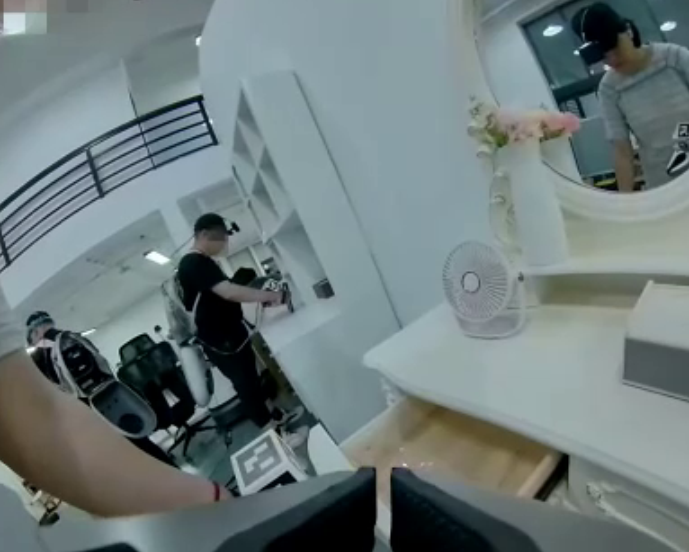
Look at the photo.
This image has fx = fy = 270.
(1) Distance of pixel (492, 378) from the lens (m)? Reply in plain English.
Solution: Maybe 0.35 meters.
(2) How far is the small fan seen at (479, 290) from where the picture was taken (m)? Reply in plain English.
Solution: Roughly 0.45 meters.
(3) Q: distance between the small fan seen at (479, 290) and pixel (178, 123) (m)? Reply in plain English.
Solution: Close to 4.17 meters.
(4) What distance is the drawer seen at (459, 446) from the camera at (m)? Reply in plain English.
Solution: The camera is 0.40 meters from the drawer seen at (459, 446).
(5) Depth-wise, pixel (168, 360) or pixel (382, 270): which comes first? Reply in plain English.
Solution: pixel (382, 270)
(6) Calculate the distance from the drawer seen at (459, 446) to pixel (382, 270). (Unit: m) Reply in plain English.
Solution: About 0.94 meters, straight-line.
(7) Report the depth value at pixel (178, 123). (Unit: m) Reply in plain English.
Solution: 3.21 meters.
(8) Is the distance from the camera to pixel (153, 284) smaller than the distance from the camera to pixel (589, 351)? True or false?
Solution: False
